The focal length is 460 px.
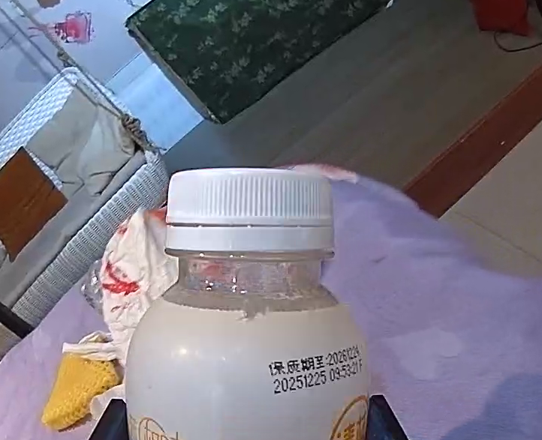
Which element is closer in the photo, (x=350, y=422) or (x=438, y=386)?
(x=350, y=422)

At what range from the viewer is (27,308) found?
54.00 inches

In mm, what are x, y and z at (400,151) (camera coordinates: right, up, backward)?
(363, 200, -1265)

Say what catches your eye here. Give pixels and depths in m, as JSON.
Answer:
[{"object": "cloth", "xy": [473, 347], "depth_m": 0.198}, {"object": "plastic bottle", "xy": [248, 407], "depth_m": 0.080}]

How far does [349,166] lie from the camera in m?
1.360

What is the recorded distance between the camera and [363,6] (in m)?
2.254

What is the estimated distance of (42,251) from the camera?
147.7 centimetres

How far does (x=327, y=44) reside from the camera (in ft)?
7.503

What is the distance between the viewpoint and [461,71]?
54.59 inches

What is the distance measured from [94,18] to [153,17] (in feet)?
1.639

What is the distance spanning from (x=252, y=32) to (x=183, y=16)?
346 mm

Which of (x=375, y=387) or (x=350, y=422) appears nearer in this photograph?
(x=350, y=422)

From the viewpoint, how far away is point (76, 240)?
1.376 meters

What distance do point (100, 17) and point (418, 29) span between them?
5.383 ft

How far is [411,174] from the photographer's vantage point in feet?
3.831

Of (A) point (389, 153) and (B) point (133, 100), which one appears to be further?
(B) point (133, 100)

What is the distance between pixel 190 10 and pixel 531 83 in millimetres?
1552

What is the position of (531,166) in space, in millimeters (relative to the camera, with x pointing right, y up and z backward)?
(705, 169, -1116)
